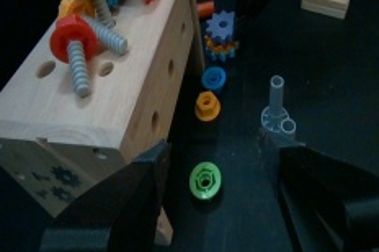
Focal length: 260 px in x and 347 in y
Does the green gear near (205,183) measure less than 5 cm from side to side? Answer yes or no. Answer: yes
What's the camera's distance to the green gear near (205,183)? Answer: 26.1 cm
